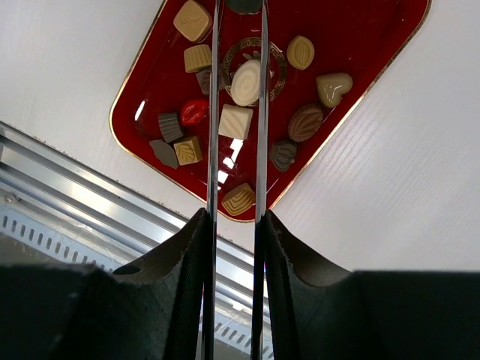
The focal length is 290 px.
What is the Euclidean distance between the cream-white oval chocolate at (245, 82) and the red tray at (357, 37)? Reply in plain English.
Straight-line distance, the cream-white oval chocolate at (245, 82) to the red tray at (357, 37): 94 millimetres.
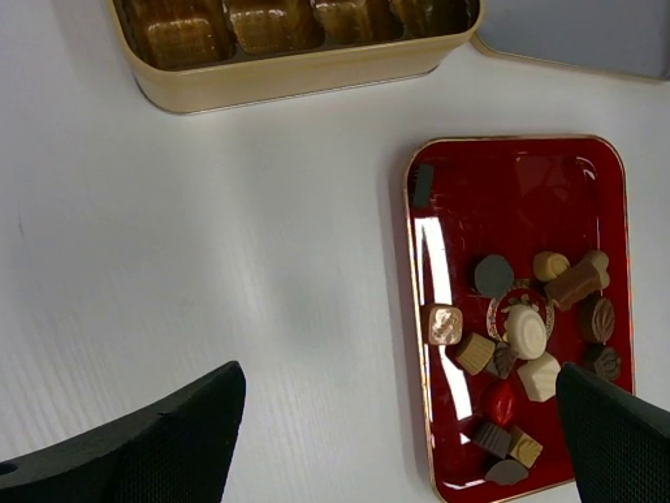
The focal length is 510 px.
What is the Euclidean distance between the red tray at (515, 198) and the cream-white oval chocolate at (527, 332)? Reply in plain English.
Straight-line distance, the red tray at (515, 198) to the cream-white oval chocolate at (527, 332): 91 millimetres.
